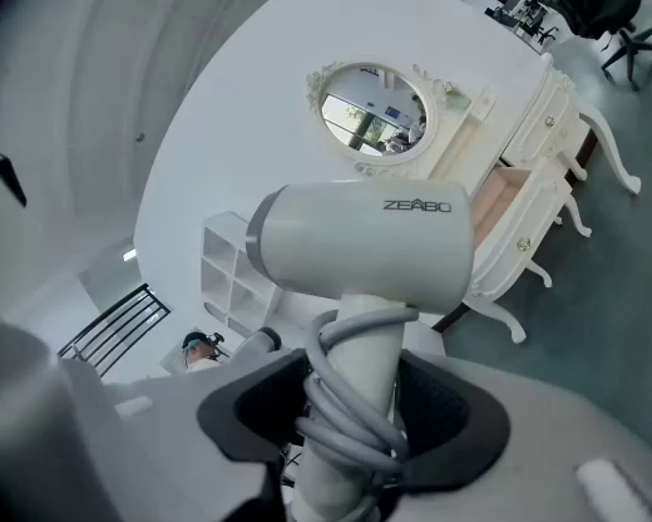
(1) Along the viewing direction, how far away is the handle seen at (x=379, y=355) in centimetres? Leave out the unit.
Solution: 8.3
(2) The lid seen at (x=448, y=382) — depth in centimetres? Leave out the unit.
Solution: No lid in this image.
